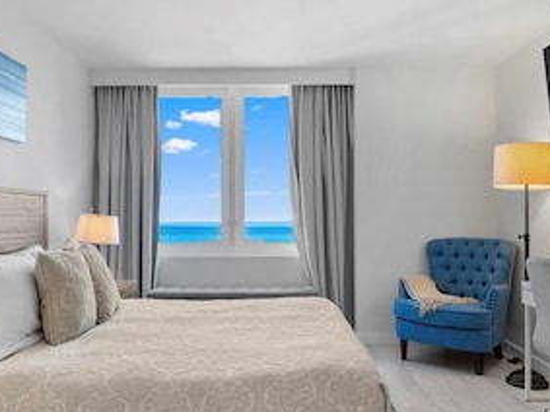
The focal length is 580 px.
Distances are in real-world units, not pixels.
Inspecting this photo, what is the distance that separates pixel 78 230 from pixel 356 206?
2.50 meters

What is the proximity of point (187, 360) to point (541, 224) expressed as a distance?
3.39 m

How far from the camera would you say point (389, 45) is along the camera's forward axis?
4720 mm

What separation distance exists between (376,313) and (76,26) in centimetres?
351

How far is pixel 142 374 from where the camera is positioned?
80.6 inches

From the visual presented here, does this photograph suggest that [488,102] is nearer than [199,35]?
No

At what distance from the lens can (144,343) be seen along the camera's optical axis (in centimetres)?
254

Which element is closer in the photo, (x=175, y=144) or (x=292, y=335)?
(x=292, y=335)

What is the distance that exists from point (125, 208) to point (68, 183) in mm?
698

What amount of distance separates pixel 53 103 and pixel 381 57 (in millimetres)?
2735

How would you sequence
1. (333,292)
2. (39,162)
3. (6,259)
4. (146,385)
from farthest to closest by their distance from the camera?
(333,292)
(39,162)
(6,259)
(146,385)

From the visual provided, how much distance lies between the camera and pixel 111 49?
15.3 feet

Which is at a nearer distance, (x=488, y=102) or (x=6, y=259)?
(x=6, y=259)

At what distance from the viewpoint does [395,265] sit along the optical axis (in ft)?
17.8

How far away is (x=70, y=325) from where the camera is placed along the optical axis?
2.57 meters

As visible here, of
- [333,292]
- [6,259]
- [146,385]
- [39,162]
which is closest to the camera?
[146,385]

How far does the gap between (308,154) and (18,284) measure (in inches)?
132

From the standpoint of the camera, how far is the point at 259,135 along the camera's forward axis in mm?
5673

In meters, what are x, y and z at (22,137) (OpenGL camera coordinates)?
(-1.67, 0.45, -3.73)

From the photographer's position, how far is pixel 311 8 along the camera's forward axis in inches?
151

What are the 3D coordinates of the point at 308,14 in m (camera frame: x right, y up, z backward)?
(0.21, 1.27, -3.95)

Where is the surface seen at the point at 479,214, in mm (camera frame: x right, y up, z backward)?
(1848, -91, -5450)

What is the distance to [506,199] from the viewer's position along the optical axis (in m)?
5.22
